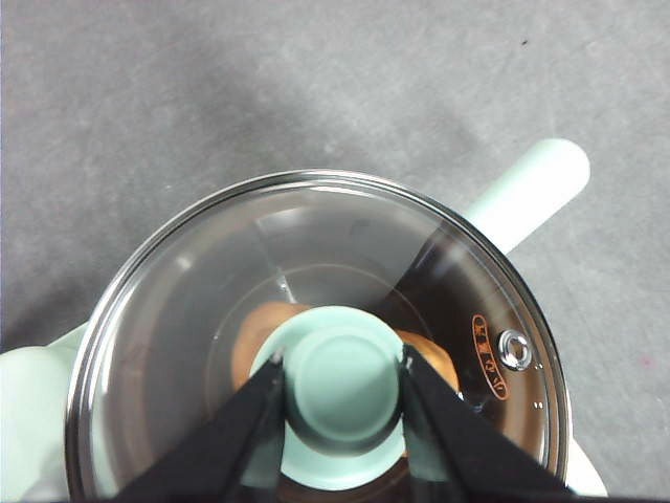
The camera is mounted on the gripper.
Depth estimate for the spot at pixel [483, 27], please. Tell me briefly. It's 390 mm away.
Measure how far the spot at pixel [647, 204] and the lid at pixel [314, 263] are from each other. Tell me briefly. Approximately 297 mm.
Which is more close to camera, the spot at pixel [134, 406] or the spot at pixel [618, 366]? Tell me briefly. The closer one is the spot at pixel [134, 406].
